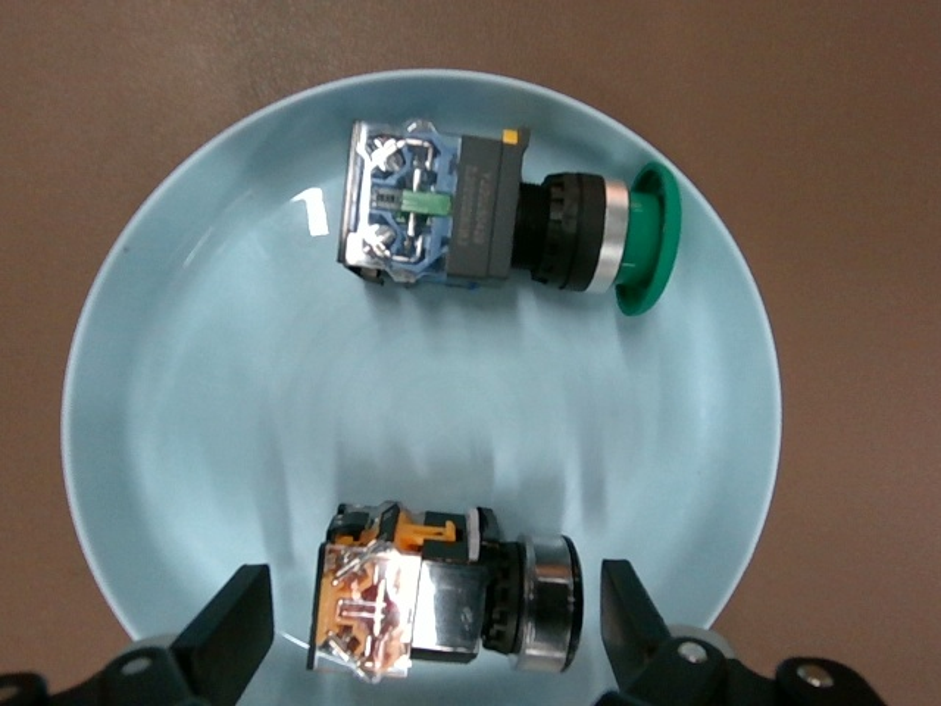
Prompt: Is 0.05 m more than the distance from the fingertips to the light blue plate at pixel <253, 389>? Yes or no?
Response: No

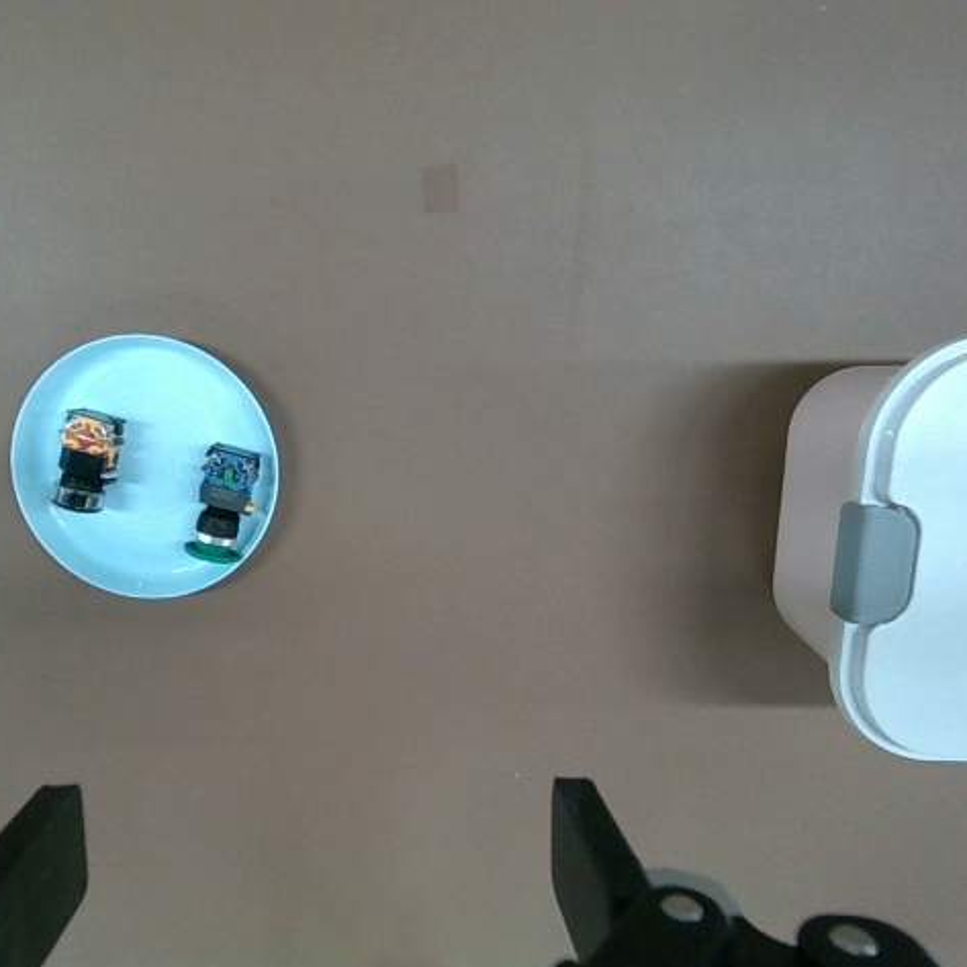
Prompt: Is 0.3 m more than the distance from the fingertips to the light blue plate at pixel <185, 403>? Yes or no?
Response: No

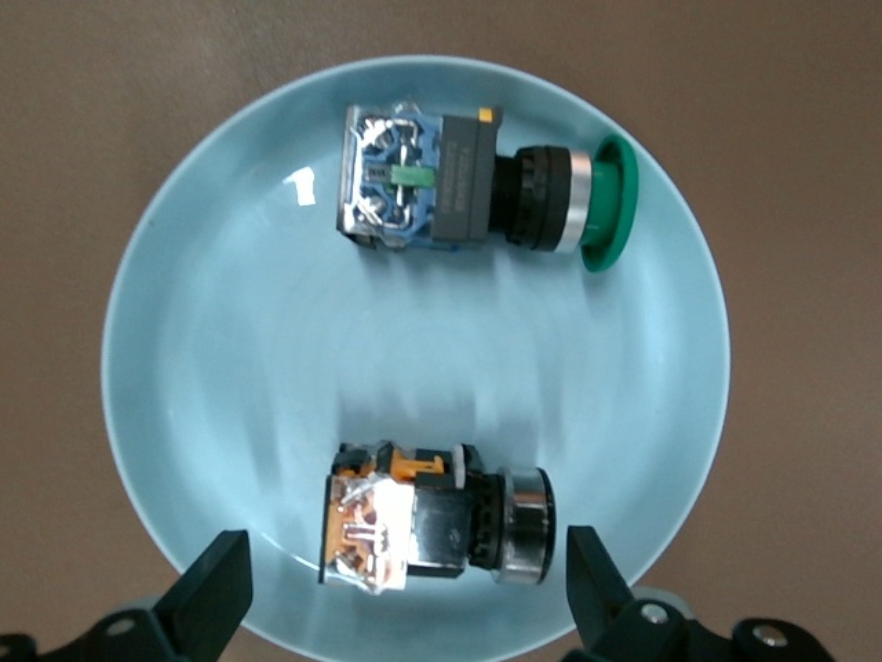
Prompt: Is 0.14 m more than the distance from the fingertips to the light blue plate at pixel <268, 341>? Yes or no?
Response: Yes

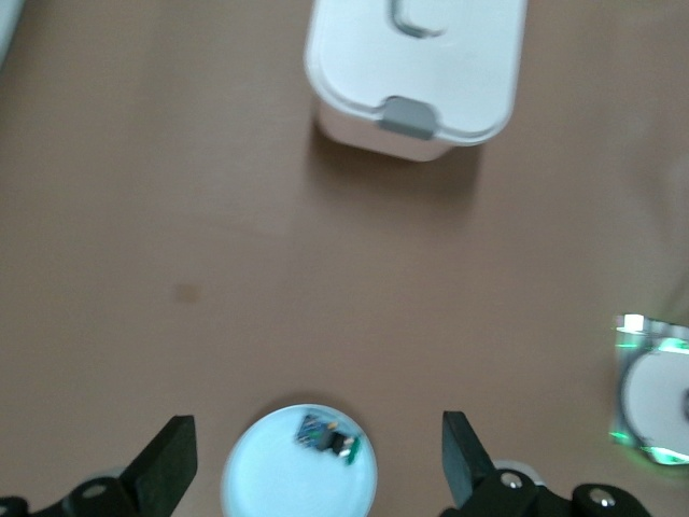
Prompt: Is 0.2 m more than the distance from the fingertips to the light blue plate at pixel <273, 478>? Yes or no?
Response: No

